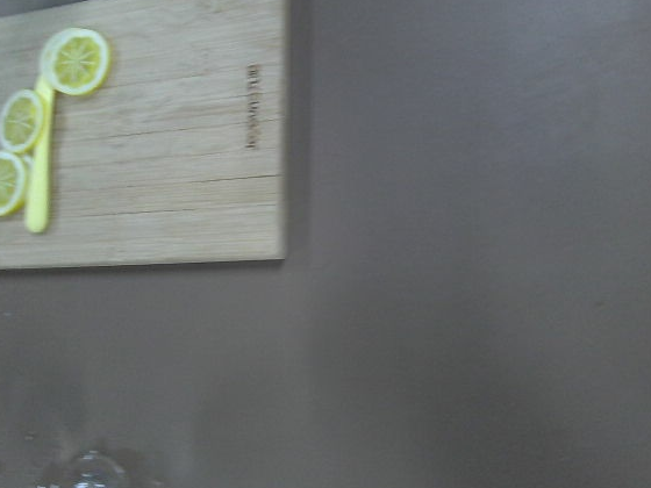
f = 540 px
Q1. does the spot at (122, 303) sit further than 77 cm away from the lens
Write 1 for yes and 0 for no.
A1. 0

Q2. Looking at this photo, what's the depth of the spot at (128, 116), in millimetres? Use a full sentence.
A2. The distance from the camera to the spot at (128, 116) is 465 mm.

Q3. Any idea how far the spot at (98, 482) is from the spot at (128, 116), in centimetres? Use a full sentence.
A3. Going straight from the spot at (98, 482) to the spot at (128, 116) covers 31.1 cm.

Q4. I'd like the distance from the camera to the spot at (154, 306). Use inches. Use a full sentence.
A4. The z-distance from the camera to the spot at (154, 306) is 18.1 in.

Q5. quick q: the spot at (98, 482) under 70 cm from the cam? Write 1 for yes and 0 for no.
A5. 1

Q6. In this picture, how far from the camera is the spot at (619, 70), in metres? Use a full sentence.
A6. From where the picture was taken, the spot at (619, 70) is about 0.372 m away.

